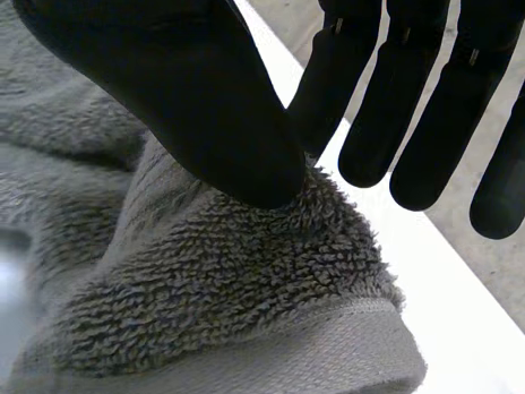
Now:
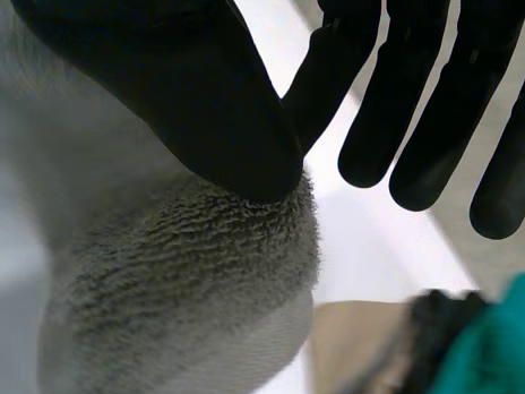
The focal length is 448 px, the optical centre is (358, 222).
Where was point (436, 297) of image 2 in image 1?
out of view
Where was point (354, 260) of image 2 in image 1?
[435, 363]
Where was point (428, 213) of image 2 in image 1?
[481, 283]
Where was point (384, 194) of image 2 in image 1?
[437, 268]
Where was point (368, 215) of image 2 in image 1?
[431, 298]
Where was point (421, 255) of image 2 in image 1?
[493, 338]
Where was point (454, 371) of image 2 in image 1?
out of view
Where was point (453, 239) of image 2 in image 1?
[515, 311]
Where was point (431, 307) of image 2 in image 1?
out of view
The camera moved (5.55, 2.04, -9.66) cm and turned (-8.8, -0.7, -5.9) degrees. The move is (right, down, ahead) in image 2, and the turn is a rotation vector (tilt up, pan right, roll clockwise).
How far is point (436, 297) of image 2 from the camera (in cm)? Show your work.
In image 1: out of view, so can't triangulate
Depth by eye ≈ 39.2 cm
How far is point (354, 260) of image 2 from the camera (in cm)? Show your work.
In image 1: (435, 363)
Lens distortion: small
With the camera's turn undone = (435, 363) rotated by (8.8, 0.7, 5.9) degrees = (427, 298)
Disparity in x = 427 - 354 = 73 px
Pixels from centre = 427 - 358 = 69 px
Depth = (focal length * move right - pixels from centre * move ahead) / disparity = (448 * 5.55 - 69 * (-9.66)) / 73 = (2486.4 - (-666.54)) / 73 = 3152.94 / 73 = 43.2 cm
